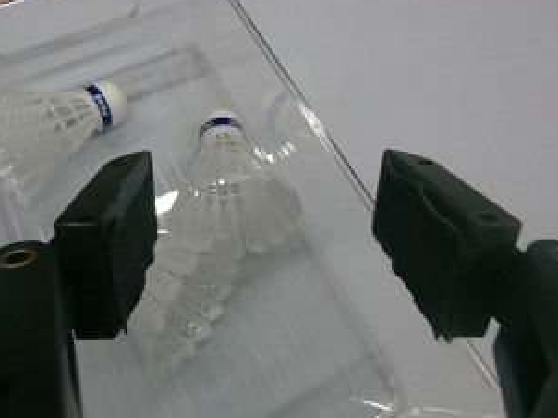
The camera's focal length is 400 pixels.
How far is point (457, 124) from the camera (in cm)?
26.9
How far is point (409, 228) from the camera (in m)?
0.09
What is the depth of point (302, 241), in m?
0.23
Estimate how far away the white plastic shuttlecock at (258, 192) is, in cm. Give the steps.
Actual span ≈ 5.6 cm
Edges: (192, 167), (301, 209)
Span in pixels = √((301 - 192)² + (209 - 167)²) = 117 px
Depth = focal length × actual span / span in pixels = 400 × 5.6 / 117 = 19.1 cm
